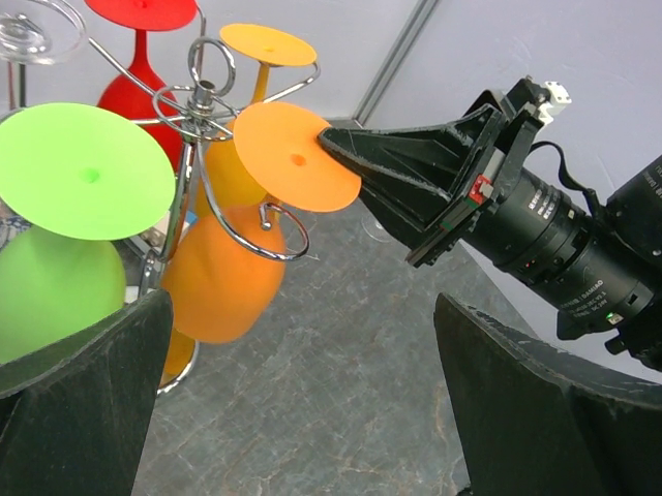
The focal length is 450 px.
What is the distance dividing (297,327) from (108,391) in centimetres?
51.4

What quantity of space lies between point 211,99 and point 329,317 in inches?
16.58

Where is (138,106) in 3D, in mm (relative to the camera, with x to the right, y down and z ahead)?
(-161, -118, 365)

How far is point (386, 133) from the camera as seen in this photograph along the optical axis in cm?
26.4

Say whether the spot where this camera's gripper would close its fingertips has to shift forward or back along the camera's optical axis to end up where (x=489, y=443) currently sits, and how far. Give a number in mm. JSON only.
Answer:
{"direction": "back", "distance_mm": 42}

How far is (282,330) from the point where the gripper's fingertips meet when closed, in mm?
457

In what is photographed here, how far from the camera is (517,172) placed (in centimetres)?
24.6

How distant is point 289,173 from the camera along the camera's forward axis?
22.6 centimetres

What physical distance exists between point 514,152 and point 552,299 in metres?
0.09

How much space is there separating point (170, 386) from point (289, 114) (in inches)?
13.90

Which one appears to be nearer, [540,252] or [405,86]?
[540,252]

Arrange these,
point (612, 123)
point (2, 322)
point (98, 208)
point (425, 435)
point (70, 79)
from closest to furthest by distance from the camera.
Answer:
1. point (98, 208)
2. point (2, 322)
3. point (425, 435)
4. point (70, 79)
5. point (612, 123)

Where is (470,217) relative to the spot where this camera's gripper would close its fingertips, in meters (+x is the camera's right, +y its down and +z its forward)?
(0.081, -0.035, 0.089)

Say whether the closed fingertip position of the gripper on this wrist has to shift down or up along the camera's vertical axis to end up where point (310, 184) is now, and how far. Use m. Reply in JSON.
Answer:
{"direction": "up", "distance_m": 0.052}

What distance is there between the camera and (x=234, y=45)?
0.32 m

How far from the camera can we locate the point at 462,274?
0.85 m

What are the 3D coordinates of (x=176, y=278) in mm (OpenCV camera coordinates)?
(-107, 21, 305)

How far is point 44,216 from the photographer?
17.0cm

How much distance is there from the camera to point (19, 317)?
0.24 m

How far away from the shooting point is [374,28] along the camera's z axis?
35.28 inches

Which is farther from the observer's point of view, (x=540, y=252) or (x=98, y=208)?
(x=540, y=252)

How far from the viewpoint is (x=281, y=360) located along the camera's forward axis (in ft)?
1.85

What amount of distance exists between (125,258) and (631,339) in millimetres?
521

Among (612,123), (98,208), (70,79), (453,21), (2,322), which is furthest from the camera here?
(453,21)

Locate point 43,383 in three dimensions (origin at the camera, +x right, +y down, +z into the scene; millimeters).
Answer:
(-50, 24, 75)

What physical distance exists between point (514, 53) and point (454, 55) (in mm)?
123

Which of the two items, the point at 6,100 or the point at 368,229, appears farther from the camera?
the point at 368,229
